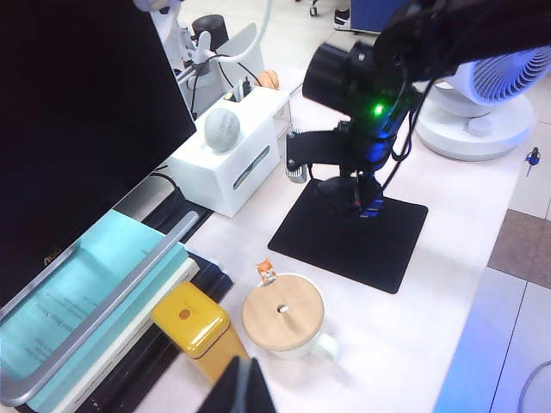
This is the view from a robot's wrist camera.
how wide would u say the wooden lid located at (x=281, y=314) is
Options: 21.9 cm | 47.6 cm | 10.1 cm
10.1 cm
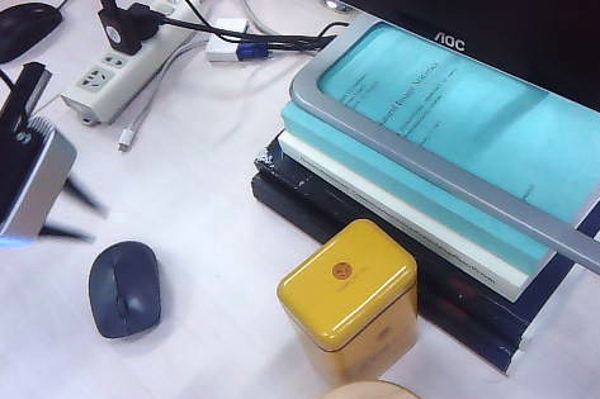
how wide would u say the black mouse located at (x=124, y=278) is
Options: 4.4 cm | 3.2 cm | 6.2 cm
6.2 cm
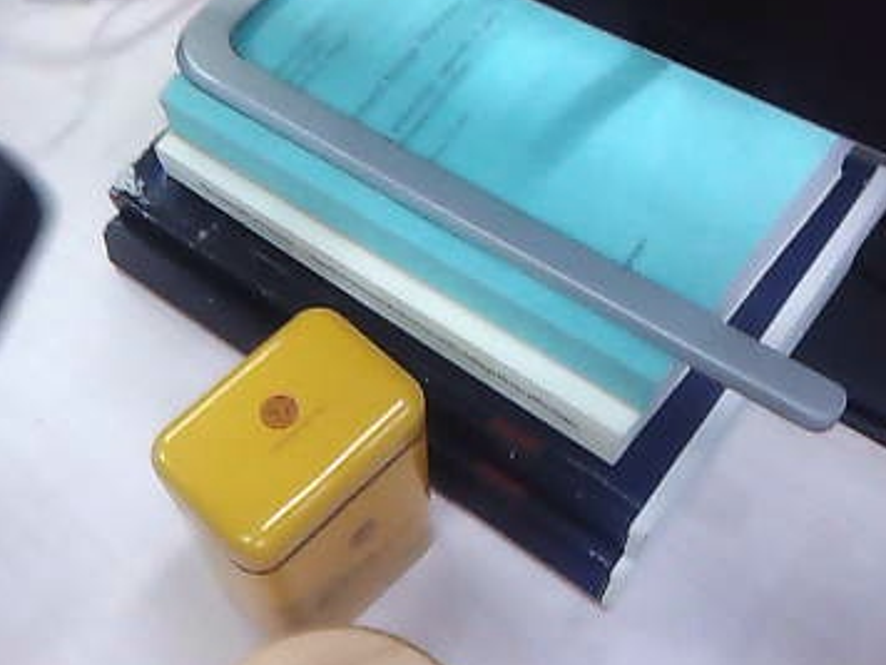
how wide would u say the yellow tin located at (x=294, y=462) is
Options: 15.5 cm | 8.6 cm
8.6 cm
